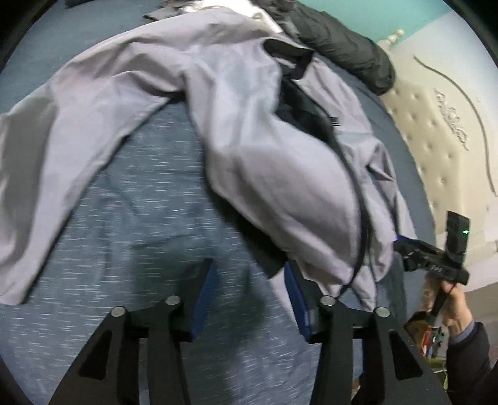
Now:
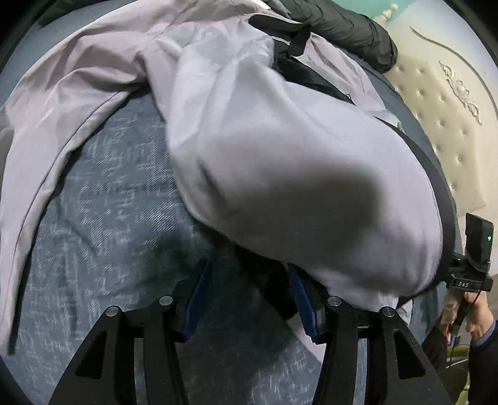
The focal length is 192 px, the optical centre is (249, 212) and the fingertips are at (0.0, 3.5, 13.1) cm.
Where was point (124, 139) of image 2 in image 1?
[165, 135]
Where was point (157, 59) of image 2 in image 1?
[196, 79]
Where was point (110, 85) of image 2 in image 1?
[155, 91]
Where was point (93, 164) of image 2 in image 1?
[139, 149]
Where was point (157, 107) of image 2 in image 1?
[190, 116]
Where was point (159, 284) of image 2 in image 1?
[185, 239]
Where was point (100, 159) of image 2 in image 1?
[146, 147]
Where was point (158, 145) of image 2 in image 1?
[191, 144]
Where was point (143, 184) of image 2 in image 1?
[179, 170]
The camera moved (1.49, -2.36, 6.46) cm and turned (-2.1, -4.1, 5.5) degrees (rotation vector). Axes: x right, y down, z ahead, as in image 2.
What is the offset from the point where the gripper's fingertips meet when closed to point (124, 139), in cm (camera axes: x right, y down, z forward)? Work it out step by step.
Same point in image 1: (165, 135)
Lens distortion: too large to triangulate
Depth ≈ 12.7 cm
Right of the camera ≈ -10.5 cm
Down from the camera ≈ -6.1 cm
Offset = (right, down, depth) - fingertips = (-10.5, -6.1, 12.7) - (0.0, 3.5, 13.1) = (-10.5, -9.6, -0.4) cm
Between the fingers? no
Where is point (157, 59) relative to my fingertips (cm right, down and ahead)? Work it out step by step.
Same point in image 1: (196, 79)
Lens distortion: too large to triangulate
Depth ≈ 11.1 cm
Right of the camera ≈ -7.9 cm
Down from the camera ≈ -13.1 cm
Offset = (right, down, depth) - fingertips = (-7.9, -13.1, 11.1) - (0.0, 3.5, 13.1) = (-7.9, -16.6, -2.0) cm
Between the fingers? no
